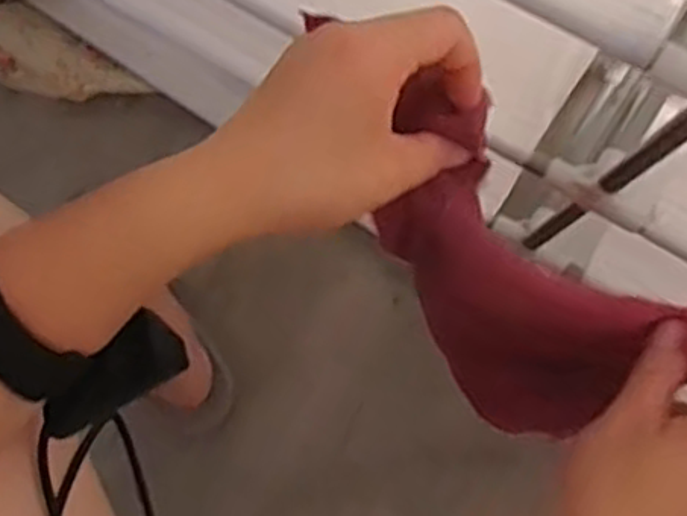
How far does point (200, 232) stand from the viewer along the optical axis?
361mm

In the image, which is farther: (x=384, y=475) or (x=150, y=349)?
(x=384, y=475)

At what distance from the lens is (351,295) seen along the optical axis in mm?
871

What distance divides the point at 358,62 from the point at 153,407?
1.812 feet

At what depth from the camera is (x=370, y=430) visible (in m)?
0.871

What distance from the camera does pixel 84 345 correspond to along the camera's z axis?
1.219ft

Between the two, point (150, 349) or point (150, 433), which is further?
point (150, 433)

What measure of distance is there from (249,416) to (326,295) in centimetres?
13.3

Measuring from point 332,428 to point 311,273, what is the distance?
0.142m

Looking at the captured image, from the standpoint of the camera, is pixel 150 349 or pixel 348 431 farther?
pixel 348 431

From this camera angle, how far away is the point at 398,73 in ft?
1.200

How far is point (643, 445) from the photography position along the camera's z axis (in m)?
0.438

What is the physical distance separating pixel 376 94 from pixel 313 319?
522 mm

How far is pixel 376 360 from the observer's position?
0.875m

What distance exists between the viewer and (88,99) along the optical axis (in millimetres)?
890

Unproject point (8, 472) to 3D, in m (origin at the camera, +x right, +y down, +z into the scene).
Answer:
(-0.162, 0.103, 0.430)

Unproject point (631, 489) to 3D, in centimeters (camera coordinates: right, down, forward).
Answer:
(11.8, 9.6, 43.1)

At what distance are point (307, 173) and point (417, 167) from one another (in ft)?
0.190

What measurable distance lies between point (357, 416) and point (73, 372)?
0.508 m

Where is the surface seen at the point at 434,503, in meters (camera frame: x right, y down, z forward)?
(0.072, 0.212, 0.861)

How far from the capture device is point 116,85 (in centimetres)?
91.0
